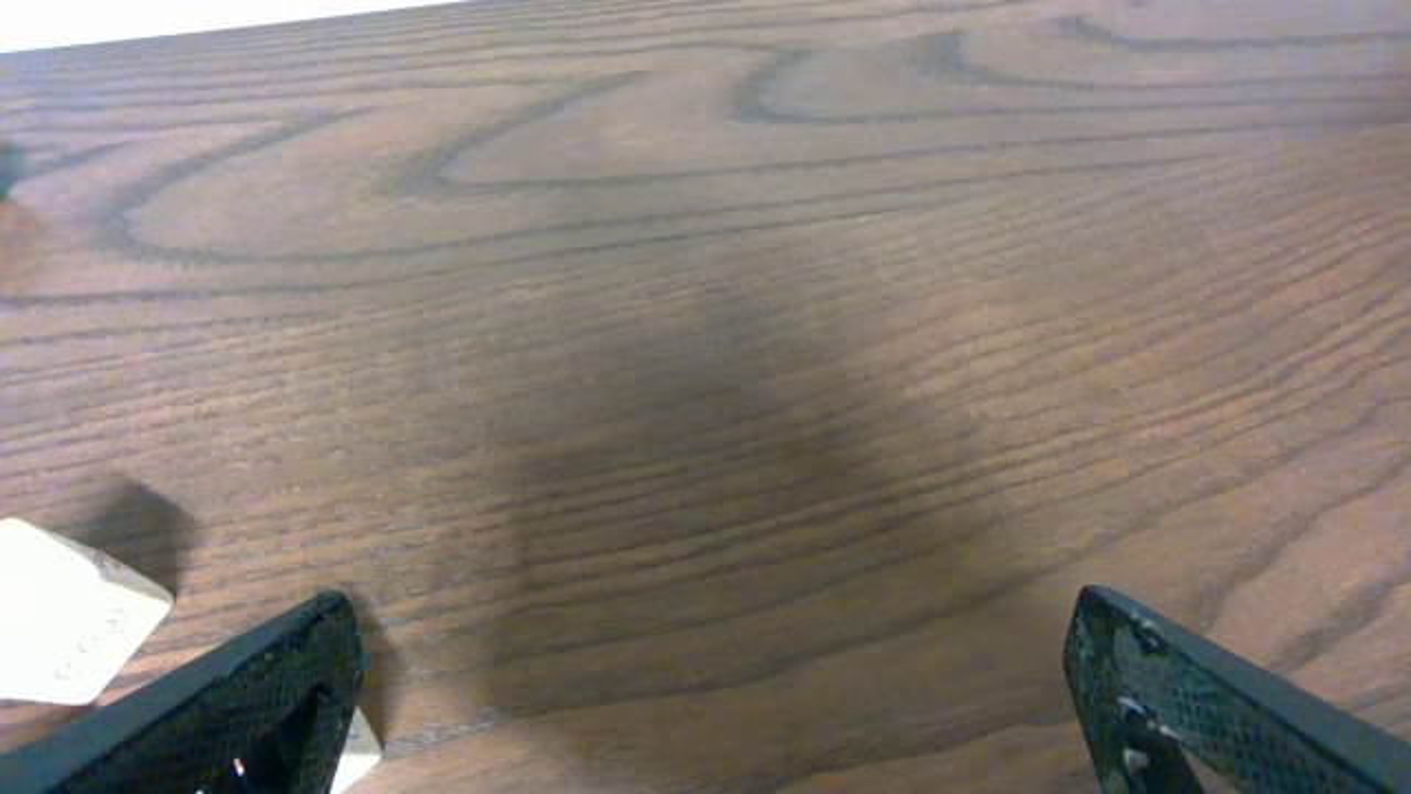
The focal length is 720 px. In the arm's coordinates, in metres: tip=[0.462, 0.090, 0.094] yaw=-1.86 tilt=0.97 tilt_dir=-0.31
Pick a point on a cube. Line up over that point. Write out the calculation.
Cube: at (80, 605)
Where the gripper would land: (686, 736)
Error right in the image ≈ -0.140 m
Error up in the image ≈ 0.022 m
Image right, in the arm's axes = (cos(yaw), sin(yaw)) = (cos(-1.86), sin(-1.86)) = (-0.285, -0.958)
Image up, in the arm's axes = (-sin(yaw), cos(yaw)) = (0.958, -0.285)
Move = error right · image right + error up · image up = -0.140 · (-0.285, -0.958) + 0.022 · (0.958, -0.285) = (0.061, 0.128) m
Target = tip + move = (0.462, 0.090) + (0.061, 0.128) = (0.523, 0.218) m
Length of the move = √(0.061² + 0.128²) = 0.142 m
Lined up before the move (within 0.02 m)? 0.142 ≥ 0.02, so no
